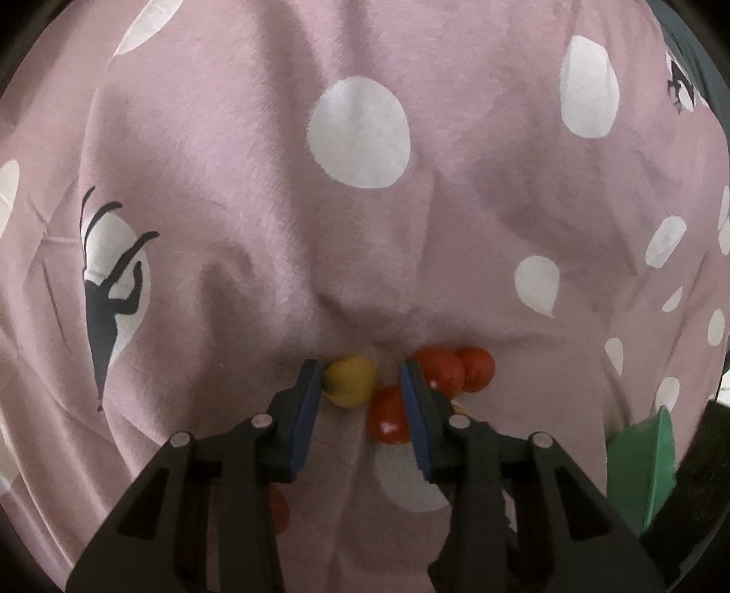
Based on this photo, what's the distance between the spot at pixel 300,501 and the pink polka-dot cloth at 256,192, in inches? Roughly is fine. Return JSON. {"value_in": 6}
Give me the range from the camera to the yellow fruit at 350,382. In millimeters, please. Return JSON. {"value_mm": 120}
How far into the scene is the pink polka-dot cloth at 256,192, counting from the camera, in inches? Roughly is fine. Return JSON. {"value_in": 4}
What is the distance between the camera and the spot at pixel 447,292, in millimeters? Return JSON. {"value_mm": 150}
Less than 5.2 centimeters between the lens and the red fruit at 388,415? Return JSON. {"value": false}
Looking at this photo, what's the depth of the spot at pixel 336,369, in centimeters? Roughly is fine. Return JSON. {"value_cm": 12}
